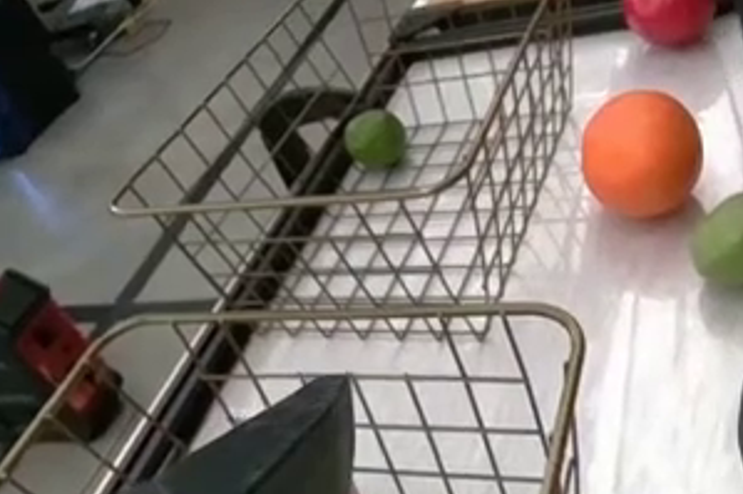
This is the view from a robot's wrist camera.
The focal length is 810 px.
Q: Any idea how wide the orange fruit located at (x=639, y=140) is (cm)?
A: Best guess: 6.8 cm.
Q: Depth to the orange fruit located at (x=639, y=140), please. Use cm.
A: About 45.7 cm.
